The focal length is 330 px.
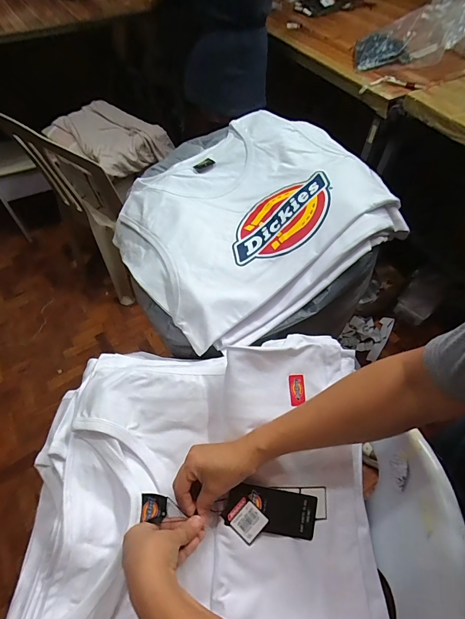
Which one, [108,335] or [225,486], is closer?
[225,486]

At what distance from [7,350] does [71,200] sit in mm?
670

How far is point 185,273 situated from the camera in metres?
0.530

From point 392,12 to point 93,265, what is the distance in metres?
1.495

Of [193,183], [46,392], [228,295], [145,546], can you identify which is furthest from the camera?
[46,392]

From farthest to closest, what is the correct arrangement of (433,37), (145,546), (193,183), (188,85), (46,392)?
(46,392), (188,85), (433,37), (193,183), (145,546)

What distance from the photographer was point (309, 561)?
0.389 meters

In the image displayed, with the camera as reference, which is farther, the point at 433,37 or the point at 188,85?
the point at 188,85

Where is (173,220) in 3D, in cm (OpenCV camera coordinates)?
(-10.6, -16.1, 59.6)

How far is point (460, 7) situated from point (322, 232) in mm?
801

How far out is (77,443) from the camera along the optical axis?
0.413 m

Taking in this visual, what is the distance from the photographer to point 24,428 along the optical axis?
3.836 feet

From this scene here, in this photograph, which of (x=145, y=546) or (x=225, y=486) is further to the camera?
(x=225, y=486)

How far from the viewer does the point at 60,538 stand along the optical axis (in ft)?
1.148

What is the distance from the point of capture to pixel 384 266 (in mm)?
1352

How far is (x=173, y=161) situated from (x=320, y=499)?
68.6 centimetres

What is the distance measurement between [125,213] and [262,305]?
35.0 centimetres

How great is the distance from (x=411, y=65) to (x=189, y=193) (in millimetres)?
730

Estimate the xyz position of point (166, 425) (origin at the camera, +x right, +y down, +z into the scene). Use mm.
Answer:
(-87, 152, 437)

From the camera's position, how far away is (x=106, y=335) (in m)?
1.397

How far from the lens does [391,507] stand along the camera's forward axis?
0.433 meters

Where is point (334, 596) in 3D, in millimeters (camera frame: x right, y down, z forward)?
(115, 321, 369)

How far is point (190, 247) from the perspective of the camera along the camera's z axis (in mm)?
562
